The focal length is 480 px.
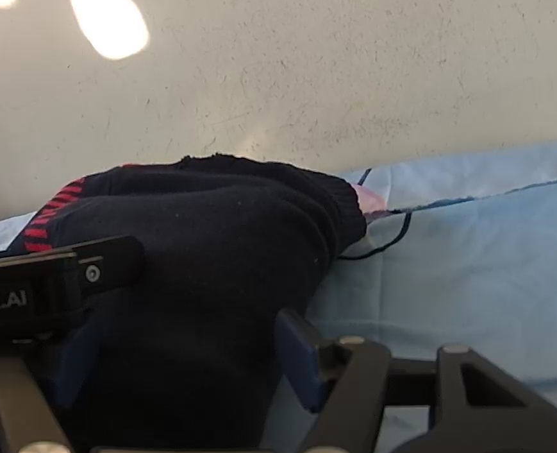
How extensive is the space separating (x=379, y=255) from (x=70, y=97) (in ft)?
1.078

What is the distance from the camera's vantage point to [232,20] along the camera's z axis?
1.176 feet

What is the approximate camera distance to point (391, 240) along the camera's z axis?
0.288 meters

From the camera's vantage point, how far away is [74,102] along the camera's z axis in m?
0.424

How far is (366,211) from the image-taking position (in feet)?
1.099

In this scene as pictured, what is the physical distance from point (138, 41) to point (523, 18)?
322 millimetres

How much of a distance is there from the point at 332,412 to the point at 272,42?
0.337 metres

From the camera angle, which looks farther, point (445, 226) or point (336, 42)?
point (336, 42)

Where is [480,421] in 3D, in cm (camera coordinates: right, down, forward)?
(3.5, 3.2, 7.0)

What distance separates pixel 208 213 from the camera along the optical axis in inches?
8.49

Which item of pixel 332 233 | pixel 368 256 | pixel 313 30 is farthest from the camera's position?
pixel 313 30

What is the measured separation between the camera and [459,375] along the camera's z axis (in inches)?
3.33

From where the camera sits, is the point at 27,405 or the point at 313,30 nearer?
the point at 27,405

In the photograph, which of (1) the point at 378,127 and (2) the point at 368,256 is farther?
(1) the point at 378,127

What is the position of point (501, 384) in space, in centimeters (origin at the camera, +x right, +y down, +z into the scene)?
(4.4, 3.0, 8.2)

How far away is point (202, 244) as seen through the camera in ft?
0.638

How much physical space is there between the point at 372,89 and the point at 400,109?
0.091 ft

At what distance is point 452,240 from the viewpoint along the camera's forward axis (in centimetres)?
27.1

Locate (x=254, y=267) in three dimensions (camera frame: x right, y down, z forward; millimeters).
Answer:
(-9, 16, 192)

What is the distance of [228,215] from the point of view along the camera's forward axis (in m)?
0.213

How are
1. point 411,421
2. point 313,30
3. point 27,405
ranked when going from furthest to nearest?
point 313,30 > point 411,421 > point 27,405

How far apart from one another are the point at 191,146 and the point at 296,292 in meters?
0.257

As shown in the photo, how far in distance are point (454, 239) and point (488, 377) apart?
0.198 metres
